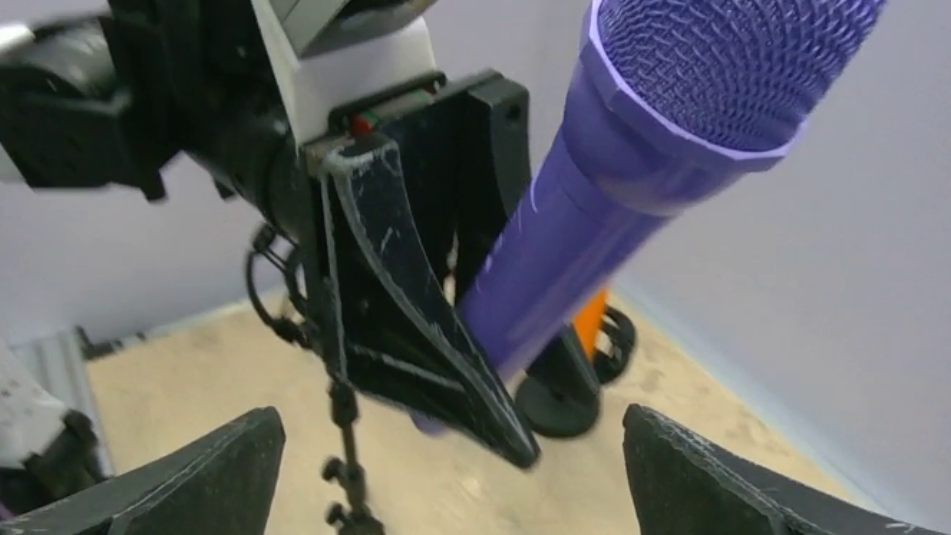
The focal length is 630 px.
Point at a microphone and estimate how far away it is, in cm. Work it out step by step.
Position in the image: (639, 165)
Endpoints: (580, 45), (705, 198)
Apparent size = √((705 - 580)² + (198 - 45)²) = 198 px
Actual size ≈ 3.9 cm
Depth = focal length · actual size / apparent size = 630 · 3.9 / 198 = 12.4 cm
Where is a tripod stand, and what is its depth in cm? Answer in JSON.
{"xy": [355, 495], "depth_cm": 53.2}
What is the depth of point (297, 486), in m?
0.689
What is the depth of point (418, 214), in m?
0.217
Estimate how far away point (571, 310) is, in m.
0.181
